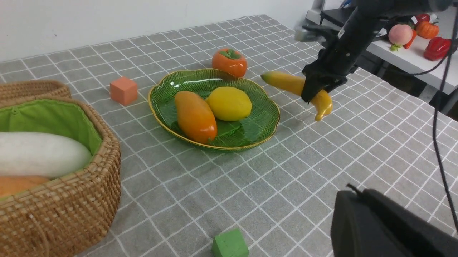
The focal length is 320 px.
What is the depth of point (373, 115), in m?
0.83
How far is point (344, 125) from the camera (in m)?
0.76
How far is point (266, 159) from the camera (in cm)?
61.1
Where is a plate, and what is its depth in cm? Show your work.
Pixel: (242, 134)
Opposite edges: (150, 89), (275, 130)
Apparent span = sqrt((275 - 150)^2 + (130 - 89)^2) = 132 px
True span: about 25.6 cm
Depth = focal length * true span / apparent span = 320 * 25.6 / 132 = 62.1 cm
